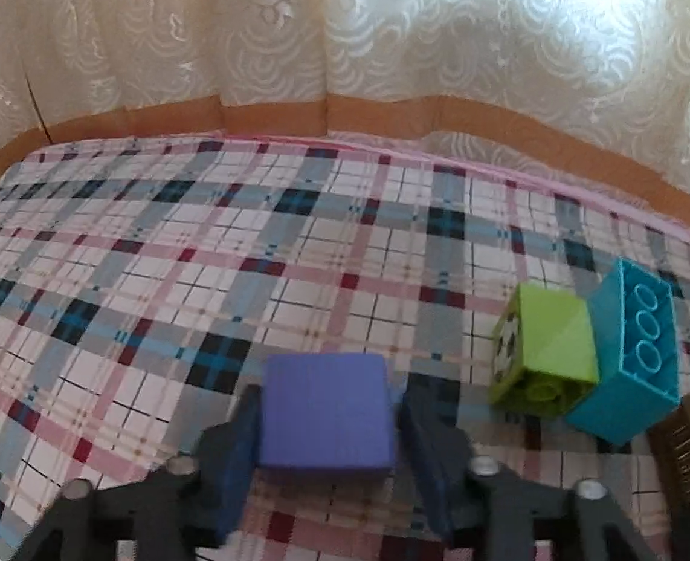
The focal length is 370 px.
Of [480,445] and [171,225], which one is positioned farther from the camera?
[171,225]

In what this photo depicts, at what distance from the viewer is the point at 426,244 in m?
0.186

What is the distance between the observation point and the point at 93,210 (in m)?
0.206

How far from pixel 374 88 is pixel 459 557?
0.257 metres

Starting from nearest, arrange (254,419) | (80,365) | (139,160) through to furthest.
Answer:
(254,419) < (80,365) < (139,160)

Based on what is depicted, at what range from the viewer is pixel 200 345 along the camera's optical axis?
5.56 inches

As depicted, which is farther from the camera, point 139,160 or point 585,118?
point 139,160

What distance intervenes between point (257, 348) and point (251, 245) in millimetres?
61

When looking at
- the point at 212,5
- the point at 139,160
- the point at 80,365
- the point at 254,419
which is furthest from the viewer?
the point at 139,160

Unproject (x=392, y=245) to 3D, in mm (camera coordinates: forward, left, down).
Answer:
(184, -24, -18)

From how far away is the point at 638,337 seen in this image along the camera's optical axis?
10.3cm

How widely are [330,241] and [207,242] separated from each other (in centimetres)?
6.4

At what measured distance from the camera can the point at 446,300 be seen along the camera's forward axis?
0.162 meters

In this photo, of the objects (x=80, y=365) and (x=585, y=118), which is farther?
(x=585, y=118)

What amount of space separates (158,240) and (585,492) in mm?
211

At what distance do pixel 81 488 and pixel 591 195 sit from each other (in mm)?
316

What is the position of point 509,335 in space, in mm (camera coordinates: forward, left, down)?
(126, -61, 19)

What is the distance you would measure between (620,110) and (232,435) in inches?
11.73

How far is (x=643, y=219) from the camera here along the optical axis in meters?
0.216

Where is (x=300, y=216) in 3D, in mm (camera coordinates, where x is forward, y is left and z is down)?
(198, 24, -35)

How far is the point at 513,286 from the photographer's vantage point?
0.169 meters

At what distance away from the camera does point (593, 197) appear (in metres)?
0.224

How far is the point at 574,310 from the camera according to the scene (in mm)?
120
